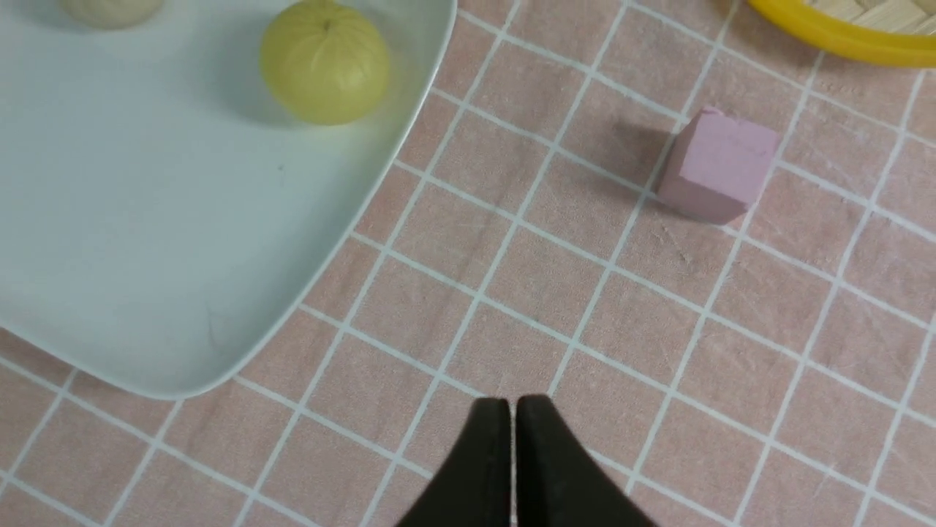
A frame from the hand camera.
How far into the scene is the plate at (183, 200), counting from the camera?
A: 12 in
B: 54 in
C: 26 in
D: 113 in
A
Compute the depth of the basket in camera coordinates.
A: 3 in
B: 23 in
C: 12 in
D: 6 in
C
